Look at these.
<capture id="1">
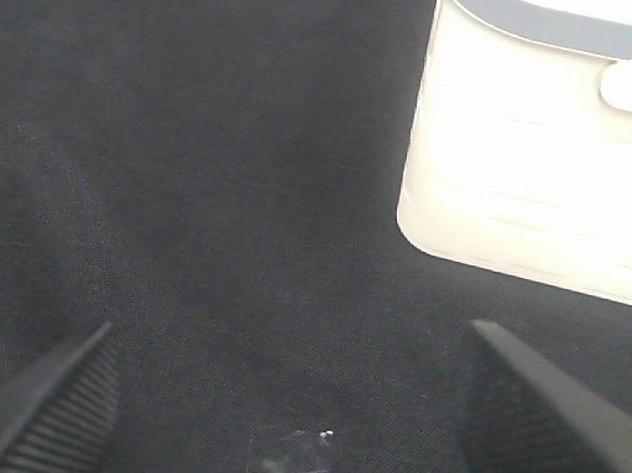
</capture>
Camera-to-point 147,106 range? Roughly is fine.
Around 47 cm.
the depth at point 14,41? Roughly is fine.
Roughly 50 cm from the viewpoint.
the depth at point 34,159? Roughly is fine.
About 43 cm from the camera.
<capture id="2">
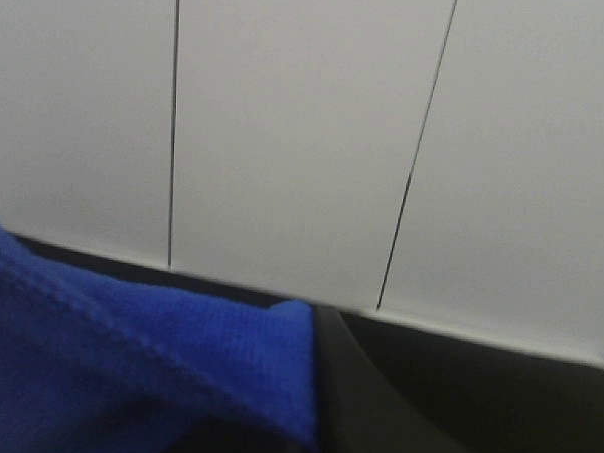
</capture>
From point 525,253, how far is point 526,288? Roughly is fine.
roughly 5 cm
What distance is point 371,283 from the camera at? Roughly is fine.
Estimated at 68 cm.
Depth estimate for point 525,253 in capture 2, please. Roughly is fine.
About 62 cm.
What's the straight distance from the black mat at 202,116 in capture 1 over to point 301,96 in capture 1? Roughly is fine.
approx 8 cm
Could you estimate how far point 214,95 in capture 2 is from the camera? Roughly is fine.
I'd say 60 cm.
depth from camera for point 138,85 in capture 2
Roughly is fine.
Close to 61 cm.
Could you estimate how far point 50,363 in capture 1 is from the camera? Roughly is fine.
Roughly 10 cm from the viewpoint.
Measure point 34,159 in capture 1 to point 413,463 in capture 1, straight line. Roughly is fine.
It comes to 32 cm.
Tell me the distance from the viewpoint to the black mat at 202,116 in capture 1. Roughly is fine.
Somewhere near 47 cm.
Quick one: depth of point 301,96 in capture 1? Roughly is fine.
I'd estimate 50 cm.
